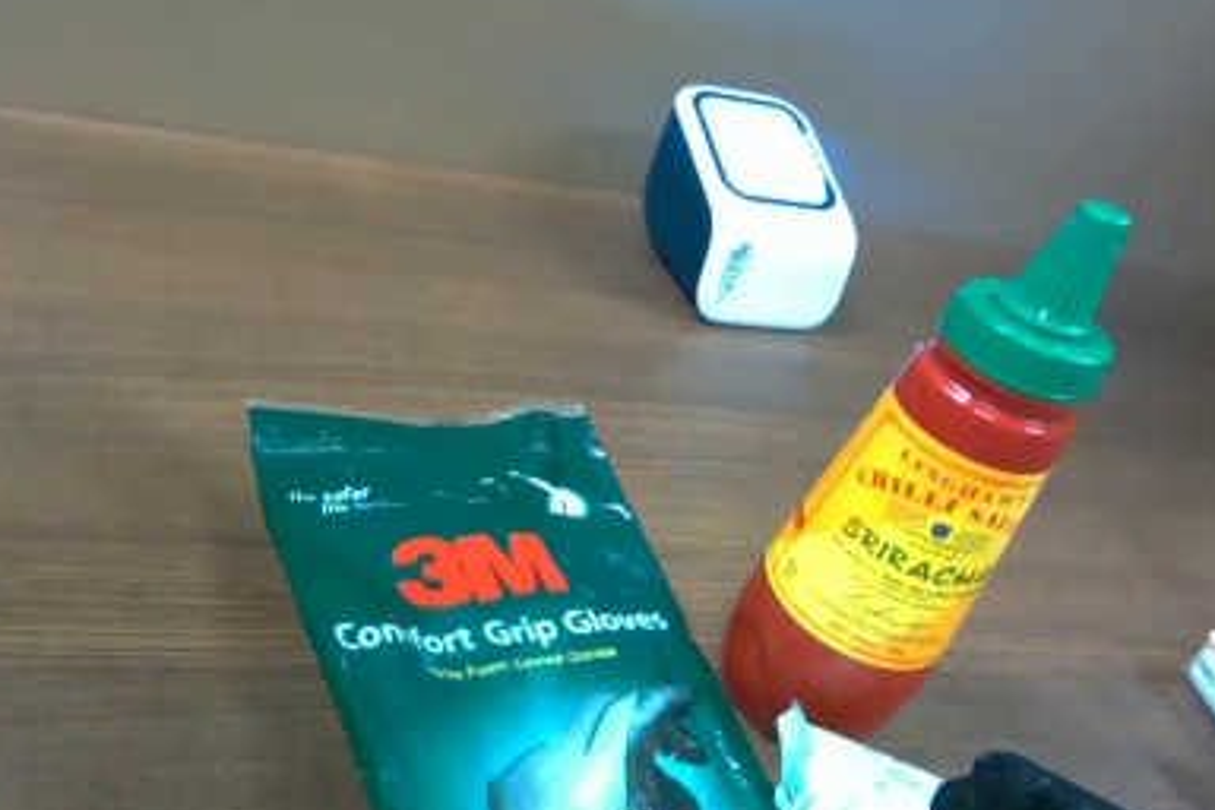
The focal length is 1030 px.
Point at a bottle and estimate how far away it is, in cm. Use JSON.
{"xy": [865, 583], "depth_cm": 29.6}
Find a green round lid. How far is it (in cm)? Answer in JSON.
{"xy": [1020, 330], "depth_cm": 25.5}
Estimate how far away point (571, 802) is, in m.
0.276
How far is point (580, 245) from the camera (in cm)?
58.6
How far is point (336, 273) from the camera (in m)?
0.502
